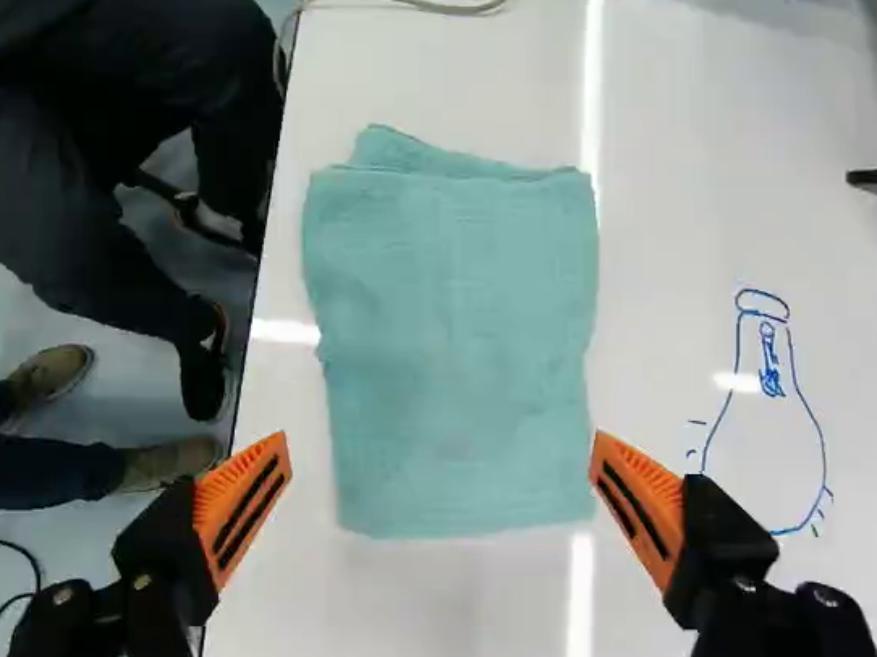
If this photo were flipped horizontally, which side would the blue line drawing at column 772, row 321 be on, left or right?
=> left
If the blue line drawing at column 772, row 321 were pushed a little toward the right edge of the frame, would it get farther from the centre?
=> yes
